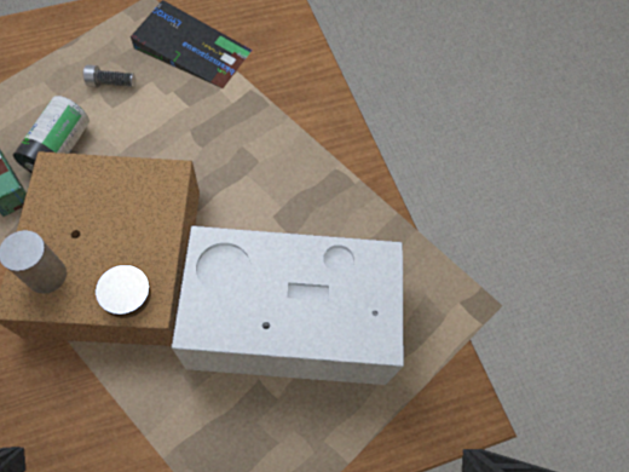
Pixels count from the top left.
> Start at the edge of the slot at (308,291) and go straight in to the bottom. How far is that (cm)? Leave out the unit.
0.4
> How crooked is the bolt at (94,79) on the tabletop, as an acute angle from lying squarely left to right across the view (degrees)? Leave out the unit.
5
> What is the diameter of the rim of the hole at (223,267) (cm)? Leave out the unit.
3.7
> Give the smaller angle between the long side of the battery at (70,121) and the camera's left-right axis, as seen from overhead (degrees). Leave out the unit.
70
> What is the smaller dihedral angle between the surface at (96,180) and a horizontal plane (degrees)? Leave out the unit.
0
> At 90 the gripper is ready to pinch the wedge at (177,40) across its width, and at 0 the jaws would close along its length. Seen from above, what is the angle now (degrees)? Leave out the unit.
28
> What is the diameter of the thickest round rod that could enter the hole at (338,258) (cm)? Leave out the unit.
2.1
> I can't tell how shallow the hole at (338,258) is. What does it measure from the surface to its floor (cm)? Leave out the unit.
0.5
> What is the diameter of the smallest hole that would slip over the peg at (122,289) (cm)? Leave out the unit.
3.4
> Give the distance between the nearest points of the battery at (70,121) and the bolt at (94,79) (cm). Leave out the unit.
3.5
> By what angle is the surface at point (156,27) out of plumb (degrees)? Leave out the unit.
82
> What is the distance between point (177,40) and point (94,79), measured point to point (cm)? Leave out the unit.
8.4
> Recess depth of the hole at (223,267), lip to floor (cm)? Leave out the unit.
0.4
